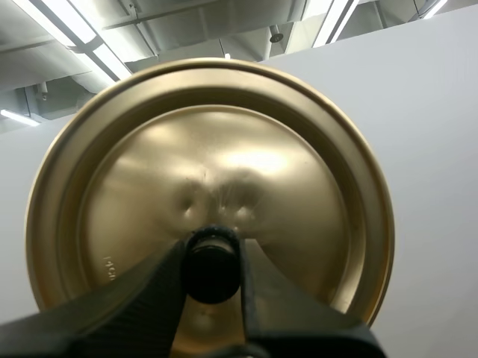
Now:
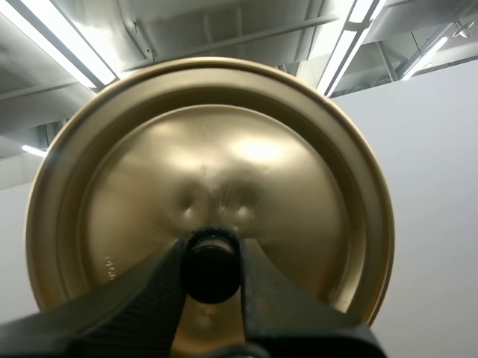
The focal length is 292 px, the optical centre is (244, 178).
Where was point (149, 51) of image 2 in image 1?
[131, 6]
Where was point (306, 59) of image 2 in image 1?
[300, 19]
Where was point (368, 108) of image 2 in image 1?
[365, 55]
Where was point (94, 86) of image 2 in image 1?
[73, 45]
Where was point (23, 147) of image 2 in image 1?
[2, 112]
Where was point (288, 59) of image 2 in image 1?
[281, 19]
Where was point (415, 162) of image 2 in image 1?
[413, 114]
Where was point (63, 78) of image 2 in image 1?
[38, 35]
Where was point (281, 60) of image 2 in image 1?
[274, 20]
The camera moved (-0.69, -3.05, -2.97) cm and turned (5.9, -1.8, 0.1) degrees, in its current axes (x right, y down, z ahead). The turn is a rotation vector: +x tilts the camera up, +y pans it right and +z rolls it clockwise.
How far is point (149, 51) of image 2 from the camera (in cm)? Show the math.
Same point in image 1: (131, 6)
Lens distortion: small
Corrected for the turn = (131, 6) rotated by (-5.9, 1.8, -0.1) degrees = (147, 46)
Parallax in y = 46 - 51 = -5 px, too small to triangulate
Depth ~ 242.9 cm
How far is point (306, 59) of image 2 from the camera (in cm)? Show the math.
Same point in image 1: (300, 19)
Lens distortion: small
Corrected for the turn = (300, 19) rotated by (-5.9, 1.8, -0.1) degrees = (306, 55)
Parallax in y = 55 - 59 = -4 px, too small to triangulate
Depth ~ 312.4 cm
